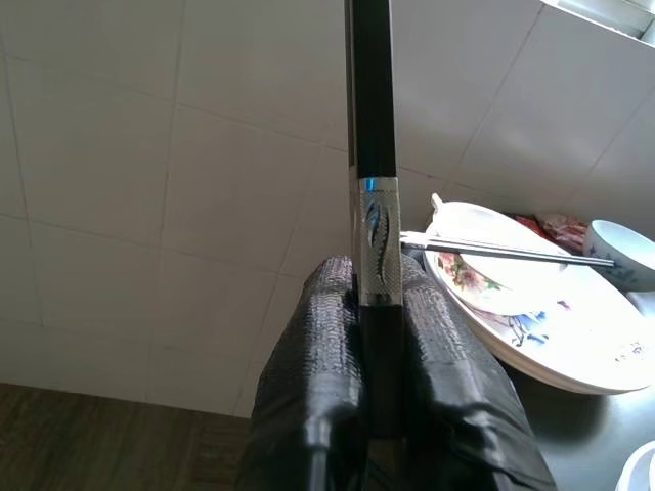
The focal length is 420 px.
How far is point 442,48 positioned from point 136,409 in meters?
0.859

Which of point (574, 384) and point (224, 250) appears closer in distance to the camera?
point (574, 384)

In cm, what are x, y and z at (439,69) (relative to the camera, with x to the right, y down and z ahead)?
(12.8, -19.8, 47.9)

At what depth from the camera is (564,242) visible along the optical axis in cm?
53.1

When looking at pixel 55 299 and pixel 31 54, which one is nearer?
pixel 31 54

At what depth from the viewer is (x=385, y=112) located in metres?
0.068

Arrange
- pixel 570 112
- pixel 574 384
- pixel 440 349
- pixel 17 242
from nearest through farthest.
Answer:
pixel 440 349 < pixel 574 384 < pixel 570 112 < pixel 17 242

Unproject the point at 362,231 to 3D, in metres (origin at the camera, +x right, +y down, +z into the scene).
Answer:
(0.005, -0.001, 0.065)

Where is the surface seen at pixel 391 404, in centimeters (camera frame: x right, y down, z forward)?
(1.0, 2.6, 6.4)

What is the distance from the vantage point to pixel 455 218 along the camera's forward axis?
0.392 m

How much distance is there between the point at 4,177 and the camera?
1.767 feet

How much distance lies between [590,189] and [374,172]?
2.074 ft

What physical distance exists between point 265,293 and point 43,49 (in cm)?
42.3

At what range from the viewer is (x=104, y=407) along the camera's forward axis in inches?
32.96

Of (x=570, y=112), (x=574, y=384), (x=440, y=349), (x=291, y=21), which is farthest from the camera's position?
(x=570, y=112)

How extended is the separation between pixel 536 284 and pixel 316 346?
346mm

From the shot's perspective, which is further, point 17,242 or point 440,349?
point 17,242

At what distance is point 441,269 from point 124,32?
0.409 m

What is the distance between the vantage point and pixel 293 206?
1.895 ft

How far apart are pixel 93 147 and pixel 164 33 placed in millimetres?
175

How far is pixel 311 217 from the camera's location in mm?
589

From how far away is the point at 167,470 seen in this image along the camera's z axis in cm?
79.6

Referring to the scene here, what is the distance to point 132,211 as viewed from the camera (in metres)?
0.573
